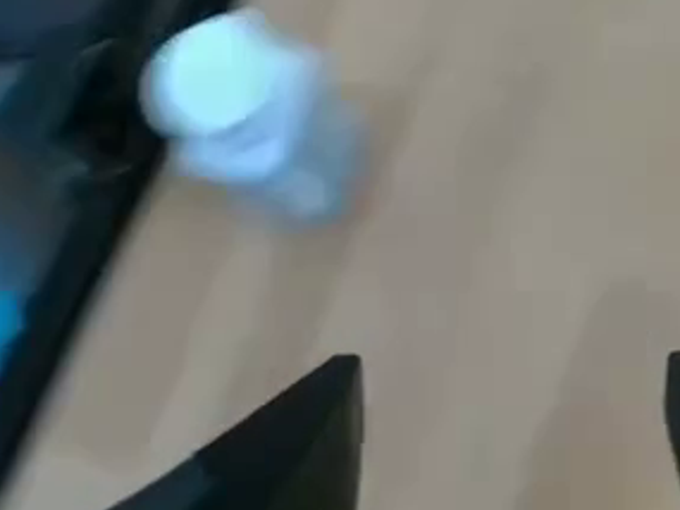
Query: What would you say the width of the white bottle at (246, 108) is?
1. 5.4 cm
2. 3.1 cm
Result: 1
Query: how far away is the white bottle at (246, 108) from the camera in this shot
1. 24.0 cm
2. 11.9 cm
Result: 1
